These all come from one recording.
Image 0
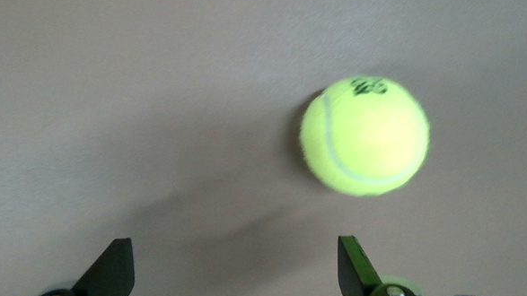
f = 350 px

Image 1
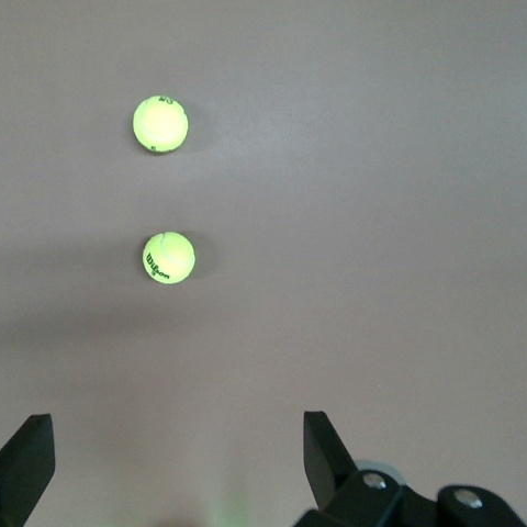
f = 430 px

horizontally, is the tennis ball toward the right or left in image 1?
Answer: left
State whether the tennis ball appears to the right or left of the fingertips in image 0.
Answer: right
